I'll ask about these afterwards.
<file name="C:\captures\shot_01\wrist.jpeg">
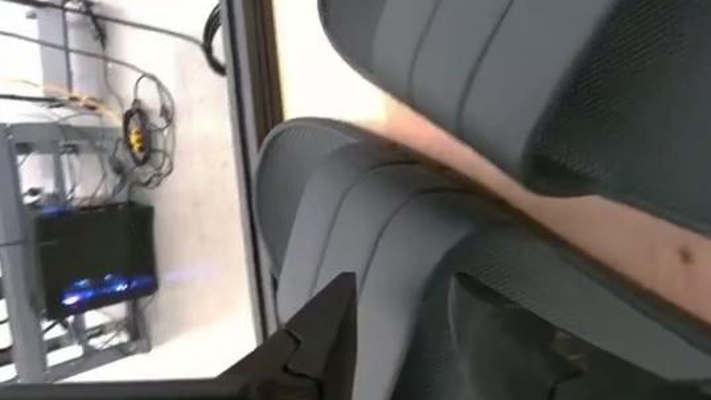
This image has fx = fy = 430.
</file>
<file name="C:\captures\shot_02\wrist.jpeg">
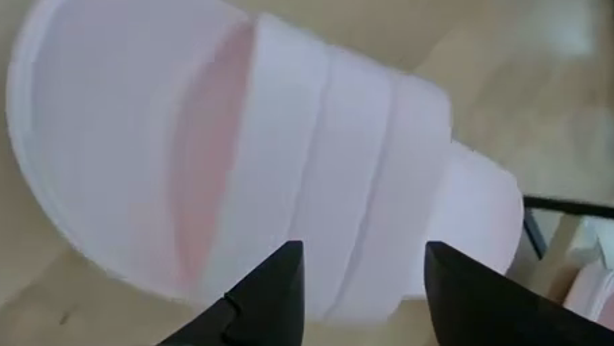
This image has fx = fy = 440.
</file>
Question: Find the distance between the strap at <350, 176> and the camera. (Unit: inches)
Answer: 5.4

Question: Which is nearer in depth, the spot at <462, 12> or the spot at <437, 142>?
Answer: spot at <437, 142>

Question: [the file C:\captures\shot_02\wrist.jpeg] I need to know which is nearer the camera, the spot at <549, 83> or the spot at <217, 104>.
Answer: spot at <217, 104>

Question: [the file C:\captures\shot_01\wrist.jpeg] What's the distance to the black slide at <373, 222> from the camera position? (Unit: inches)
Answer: 4.6

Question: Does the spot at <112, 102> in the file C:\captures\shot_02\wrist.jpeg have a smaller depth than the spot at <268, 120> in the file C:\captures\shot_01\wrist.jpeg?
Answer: yes

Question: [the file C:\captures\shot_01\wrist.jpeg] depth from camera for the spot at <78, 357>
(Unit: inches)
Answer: 82.4

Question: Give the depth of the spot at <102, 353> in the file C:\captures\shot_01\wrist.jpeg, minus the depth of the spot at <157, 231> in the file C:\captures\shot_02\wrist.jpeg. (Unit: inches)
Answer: 79.9

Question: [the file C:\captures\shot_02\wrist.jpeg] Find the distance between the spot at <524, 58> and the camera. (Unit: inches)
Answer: 11.5

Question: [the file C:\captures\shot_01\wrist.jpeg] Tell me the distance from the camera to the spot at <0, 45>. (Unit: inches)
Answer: 109.3

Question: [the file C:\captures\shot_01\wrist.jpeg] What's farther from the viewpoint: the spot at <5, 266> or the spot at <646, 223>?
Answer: spot at <5, 266>

